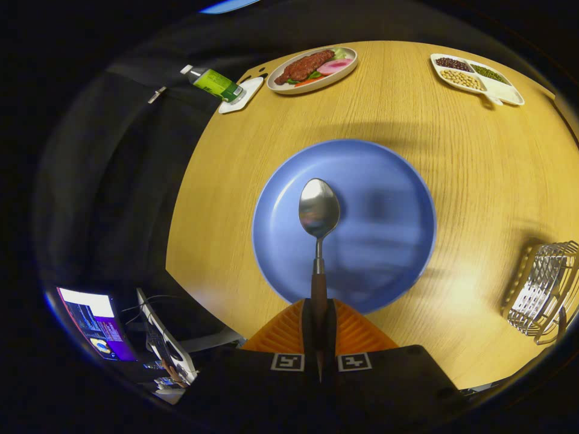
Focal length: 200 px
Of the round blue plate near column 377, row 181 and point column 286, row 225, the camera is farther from point column 286, row 225.
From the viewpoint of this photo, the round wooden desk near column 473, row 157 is 13.5 centimetres away.
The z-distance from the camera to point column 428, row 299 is 14.3 centimetres.
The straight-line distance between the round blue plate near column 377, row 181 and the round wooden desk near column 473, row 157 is 12.4 centimetres.
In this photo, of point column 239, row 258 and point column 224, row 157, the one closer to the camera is point column 239, row 258.
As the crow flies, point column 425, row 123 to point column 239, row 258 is 34.1 centimetres.
